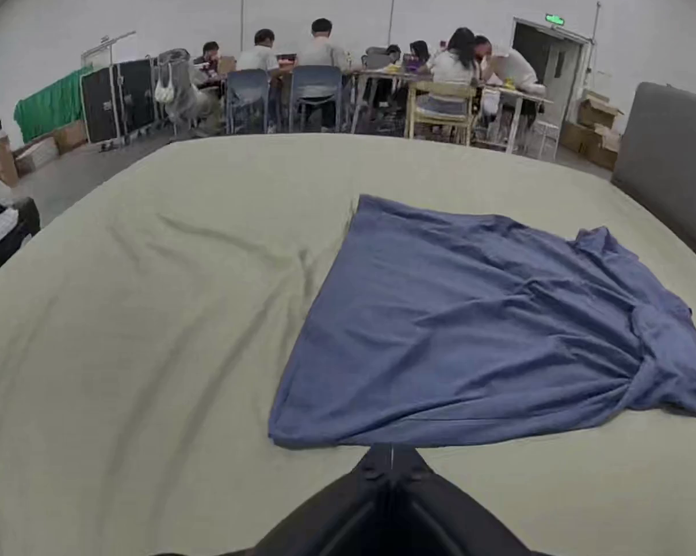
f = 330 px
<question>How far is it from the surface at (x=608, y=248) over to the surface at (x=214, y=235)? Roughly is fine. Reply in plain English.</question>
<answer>The vector from the surface at (x=608, y=248) to the surface at (x=214, y=235) has a length of 30 inches.</answer>
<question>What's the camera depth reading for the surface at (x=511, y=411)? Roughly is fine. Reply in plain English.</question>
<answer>Seen from the camera, the surface at (x=511, y=411) lies at a depth of 10 inches.</answer>
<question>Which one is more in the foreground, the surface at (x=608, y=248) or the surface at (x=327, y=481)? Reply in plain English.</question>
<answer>Looking at the surface at (x=608, y=248) and the surface at (x=327, y=481), the camera sits closer to the surface at (x=327, y=481).</answer>
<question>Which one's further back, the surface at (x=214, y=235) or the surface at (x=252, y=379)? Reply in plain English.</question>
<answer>Between the surface at (x=214, y=235) and the surface at (x=252, y=379), the one lying at greater depth is the surface at (x=214, y=235).</answer>
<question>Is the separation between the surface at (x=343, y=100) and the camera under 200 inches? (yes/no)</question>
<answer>Yes.</answer>
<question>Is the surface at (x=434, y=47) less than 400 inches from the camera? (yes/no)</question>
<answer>Yes.</answer>
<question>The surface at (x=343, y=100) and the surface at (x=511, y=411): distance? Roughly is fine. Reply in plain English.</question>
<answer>Measured point to point, the surface at (x=343, y=100) and the surface at (x=511, y=411) are 125 inches apart.</answer>
